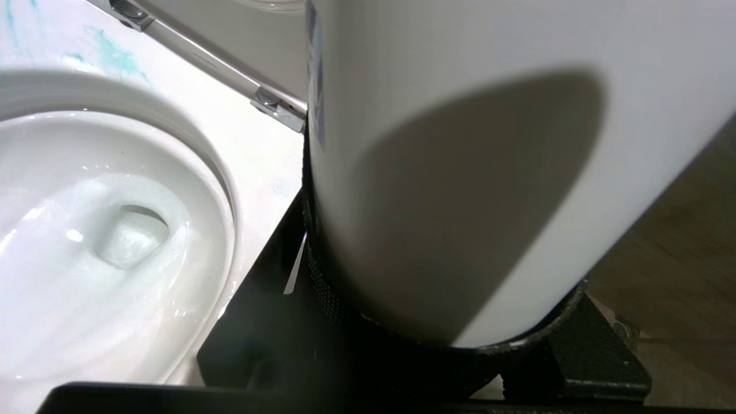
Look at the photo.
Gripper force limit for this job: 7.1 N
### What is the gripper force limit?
7.1 N

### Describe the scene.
An open white toilet is on the left, with blue-green smears on its seat and metal hinges at the back. A big white cylinder with a dark shadow across it fills much of the right side, above black gripper-like parts. A dim brownish floor is visible at the far right.

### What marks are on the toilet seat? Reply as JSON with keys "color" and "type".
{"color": "blue-green", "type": "smears"}

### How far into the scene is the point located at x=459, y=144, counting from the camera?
It's about 49 mm away.

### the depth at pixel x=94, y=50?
About 330 mm.

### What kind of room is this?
A bathroom or restroom

